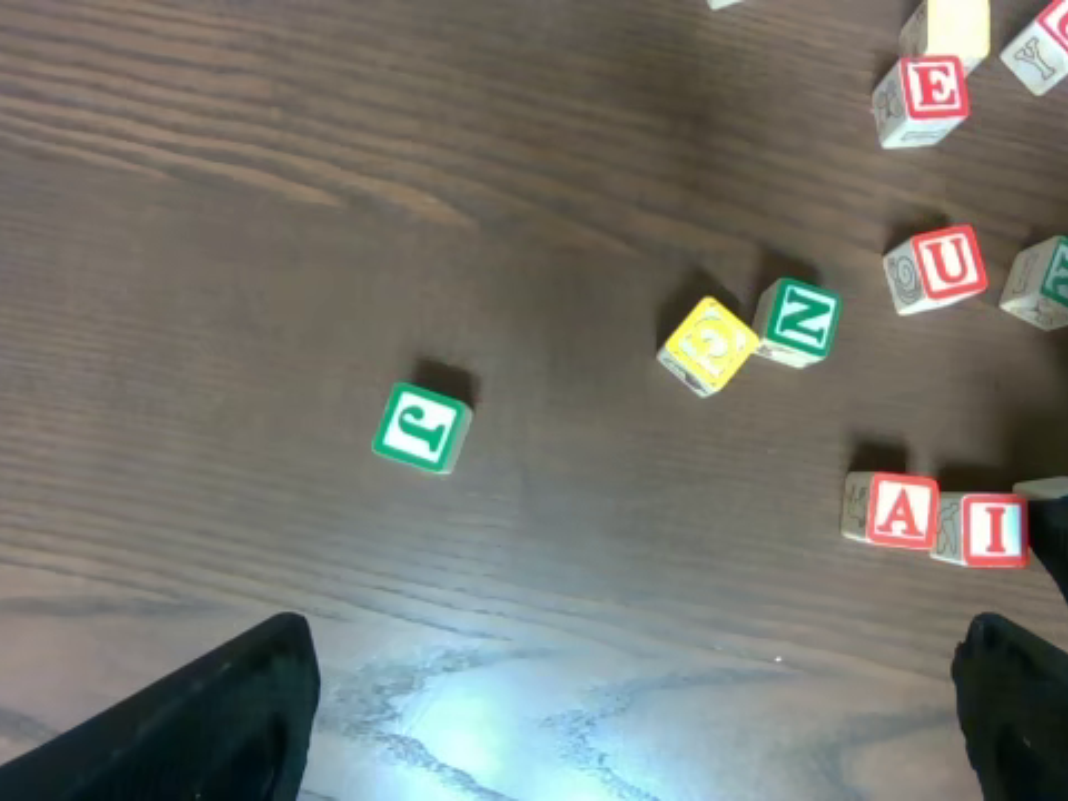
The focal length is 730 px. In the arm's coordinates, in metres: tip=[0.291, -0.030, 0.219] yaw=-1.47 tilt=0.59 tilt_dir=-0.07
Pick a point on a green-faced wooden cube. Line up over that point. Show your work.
Green-faced wooden cube: at (426, 423)
Where the gripper would land: (566, 539)
Gap right in the picture ≈ -0.059 m
Gap up in the picture ≈ 0.047 m
Picture right, in the arm's axes = (cos(yaw), sin(yaw)) = (cos(-1.47), sin(-1.47)) = (0.101, -0.995)
Picture up, in the arm's axes = (-sin(yaw), cos(yaw)) = (0.995, 0.101)
Move = gap right × picture right + gap up × picture up = -0.059 × (0.101, -0.995) + 0.047 × (0.995, 0.101) = (0.041, 0.063) m
Goal = tip + move = (0.291, -0.030) + (0.041, 0.063) = (0.332, 0.033) m
Length of the move = √(0.041² + 0.063²) = 0.075 m
Lined up already (within 0.02 m)? 0.075 ≥ 0.02, so no
